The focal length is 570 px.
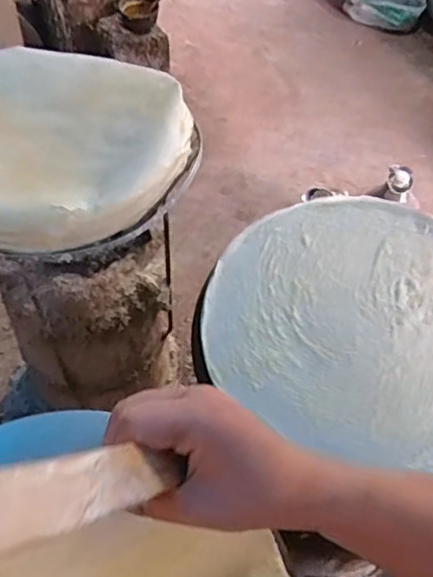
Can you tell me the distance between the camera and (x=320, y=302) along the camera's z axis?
25.48 inches

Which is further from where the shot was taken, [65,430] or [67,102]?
[67,102]

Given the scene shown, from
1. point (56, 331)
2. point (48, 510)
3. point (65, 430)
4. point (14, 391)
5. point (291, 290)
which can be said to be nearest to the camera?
point (48, 510)

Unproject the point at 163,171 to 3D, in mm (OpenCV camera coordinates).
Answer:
(-66, -144, 710)

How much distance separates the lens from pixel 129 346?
3.298 feet

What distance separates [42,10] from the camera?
7.018 ft

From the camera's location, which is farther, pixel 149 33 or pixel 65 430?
pixel 149 33

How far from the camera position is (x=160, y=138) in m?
0.741

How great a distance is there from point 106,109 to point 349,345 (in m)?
0.467

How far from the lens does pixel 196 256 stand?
69.78 inches

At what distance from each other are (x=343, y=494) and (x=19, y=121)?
68.2 centimetres

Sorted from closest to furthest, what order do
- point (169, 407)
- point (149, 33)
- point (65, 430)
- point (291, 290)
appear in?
point (169, 407)
point (65, 430)
point (291, 290)
point (149, 33)

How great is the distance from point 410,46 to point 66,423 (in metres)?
2.571

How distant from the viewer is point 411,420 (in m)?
0.566

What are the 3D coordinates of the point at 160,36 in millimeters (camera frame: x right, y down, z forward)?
(-188, -847, 1932)

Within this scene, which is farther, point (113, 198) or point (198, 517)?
point (113, 198)

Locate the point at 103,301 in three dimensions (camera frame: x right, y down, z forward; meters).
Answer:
(-0.174, 0.020, 0.881)

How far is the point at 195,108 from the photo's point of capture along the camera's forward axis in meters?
2.256

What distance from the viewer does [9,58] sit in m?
0.859

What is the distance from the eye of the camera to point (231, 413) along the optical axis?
300mm

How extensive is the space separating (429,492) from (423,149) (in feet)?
6.669

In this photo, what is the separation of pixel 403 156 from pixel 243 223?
0.775 meters

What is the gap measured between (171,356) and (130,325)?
0.994 feet
